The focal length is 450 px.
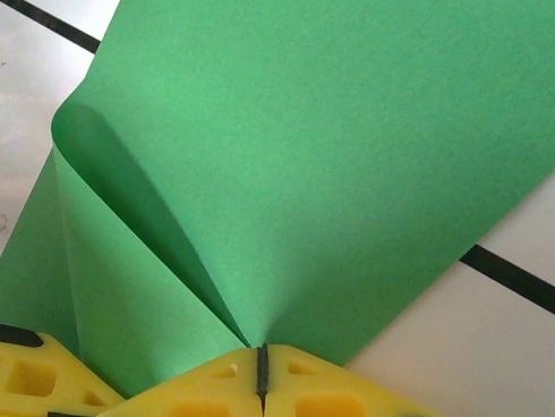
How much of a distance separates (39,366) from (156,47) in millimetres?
83

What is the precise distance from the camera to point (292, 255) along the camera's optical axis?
0.09 metres

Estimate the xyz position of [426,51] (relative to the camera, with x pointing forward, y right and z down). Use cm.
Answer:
(7.8, 2.6, -2.7)

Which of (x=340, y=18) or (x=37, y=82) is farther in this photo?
(x=37, y=82)

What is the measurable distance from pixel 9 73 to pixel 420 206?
0.13 meters

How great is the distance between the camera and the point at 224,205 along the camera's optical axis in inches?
3.96

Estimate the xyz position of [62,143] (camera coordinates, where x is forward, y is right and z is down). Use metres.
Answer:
(0.124, -0.061, -0.018)

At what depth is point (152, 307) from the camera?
106 millimetres

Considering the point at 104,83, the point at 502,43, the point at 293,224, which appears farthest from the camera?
the point at 104,83

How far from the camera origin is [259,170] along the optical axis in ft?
0.31

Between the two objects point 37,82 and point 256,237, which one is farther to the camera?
point 37,82

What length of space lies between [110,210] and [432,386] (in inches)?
3.17

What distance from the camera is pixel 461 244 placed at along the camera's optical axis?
7.9cm

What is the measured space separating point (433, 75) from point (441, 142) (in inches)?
0.46

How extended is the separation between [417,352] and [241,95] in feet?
0.20

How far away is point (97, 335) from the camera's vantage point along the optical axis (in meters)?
0.11

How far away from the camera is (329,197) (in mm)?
89

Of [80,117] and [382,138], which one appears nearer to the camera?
[382,138]

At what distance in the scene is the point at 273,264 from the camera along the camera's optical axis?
0.10 metres

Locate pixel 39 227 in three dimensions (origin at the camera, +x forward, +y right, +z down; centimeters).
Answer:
(13.6, -7.5, 0.6)

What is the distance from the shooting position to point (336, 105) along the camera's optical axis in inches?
3.42

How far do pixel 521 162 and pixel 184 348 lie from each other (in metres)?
0.08

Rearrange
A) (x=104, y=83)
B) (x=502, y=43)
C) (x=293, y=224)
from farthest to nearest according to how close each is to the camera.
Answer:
(x=104, y=83)
(x=293, y=224)
(x=502, y=43)
